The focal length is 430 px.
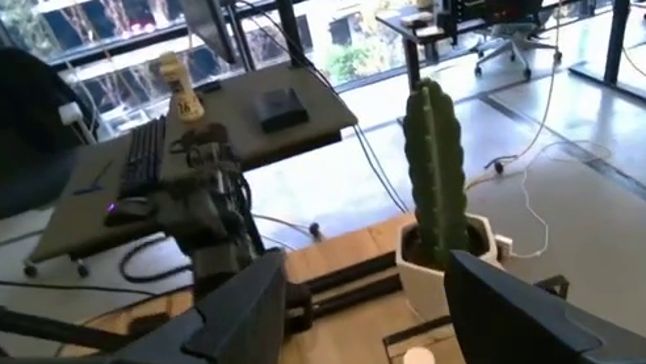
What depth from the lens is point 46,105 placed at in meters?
2.462

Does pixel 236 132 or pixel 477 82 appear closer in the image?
pixel 236 132

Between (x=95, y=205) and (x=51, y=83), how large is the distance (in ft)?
6.050

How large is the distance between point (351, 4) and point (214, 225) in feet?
11.581

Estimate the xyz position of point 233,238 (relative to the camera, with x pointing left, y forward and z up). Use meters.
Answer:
(0.103, 0.491, -0.065)

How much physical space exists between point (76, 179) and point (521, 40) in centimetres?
346.3

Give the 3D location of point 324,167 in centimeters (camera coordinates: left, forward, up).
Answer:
(-1.5, 287.0, 9.5)

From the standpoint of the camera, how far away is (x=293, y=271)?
0.802 metres

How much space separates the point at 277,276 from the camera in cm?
9.1

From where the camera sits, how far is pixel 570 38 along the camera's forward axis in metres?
3.563

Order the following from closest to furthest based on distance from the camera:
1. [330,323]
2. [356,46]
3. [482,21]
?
[330,323]
[482,21]
[356,46]

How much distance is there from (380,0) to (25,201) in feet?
9.747

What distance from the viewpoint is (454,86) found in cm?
341.6

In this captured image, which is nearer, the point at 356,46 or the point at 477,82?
the point at 477,82

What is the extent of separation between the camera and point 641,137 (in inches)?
91.25

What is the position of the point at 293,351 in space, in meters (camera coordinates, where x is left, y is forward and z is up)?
(0.046, 0.653, -0.263)

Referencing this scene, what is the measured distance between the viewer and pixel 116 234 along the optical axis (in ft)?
3.127

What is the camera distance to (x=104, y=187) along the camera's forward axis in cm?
115.2

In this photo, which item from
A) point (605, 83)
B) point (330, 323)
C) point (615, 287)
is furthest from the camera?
point (605, 83)

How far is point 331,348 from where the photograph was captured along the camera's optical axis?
642 mm

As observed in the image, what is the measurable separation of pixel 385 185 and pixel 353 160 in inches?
16.32

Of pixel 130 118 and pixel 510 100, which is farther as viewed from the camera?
pixel 130 118
